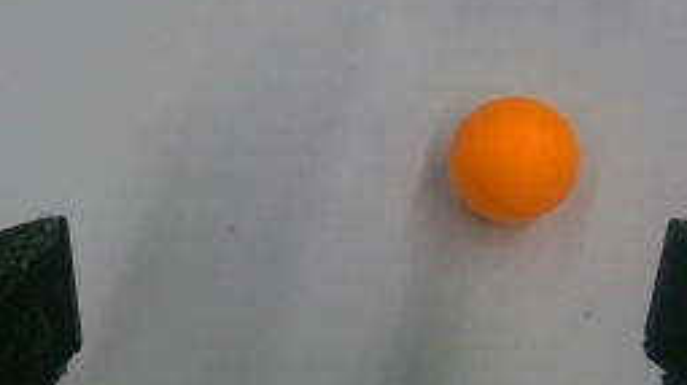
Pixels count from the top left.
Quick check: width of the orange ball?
1.5 in
